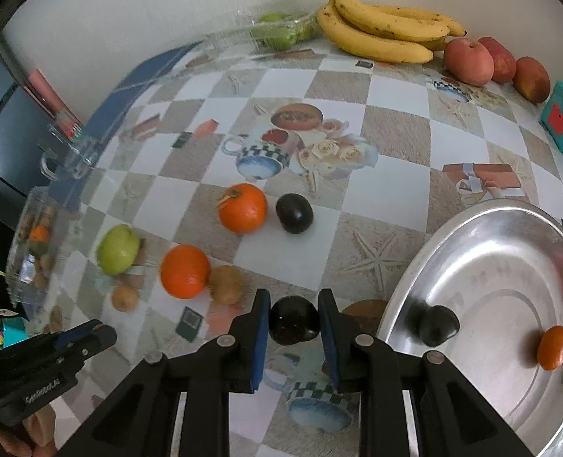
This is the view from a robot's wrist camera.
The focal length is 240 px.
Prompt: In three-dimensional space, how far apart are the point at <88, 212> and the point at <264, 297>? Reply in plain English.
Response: roughly 31.1 cm

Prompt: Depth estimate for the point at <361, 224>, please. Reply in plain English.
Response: I'd estimate 16.6 cm.

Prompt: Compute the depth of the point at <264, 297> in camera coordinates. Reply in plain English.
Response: 11.3 cm from the camera.

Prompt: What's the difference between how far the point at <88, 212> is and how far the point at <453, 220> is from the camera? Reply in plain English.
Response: 13.9 cm behind.

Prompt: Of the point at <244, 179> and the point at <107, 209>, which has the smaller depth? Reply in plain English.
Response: That's the point at <244, 179>.

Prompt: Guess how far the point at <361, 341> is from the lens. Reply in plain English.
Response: Roughly 7.6 cm from the viewpoint.

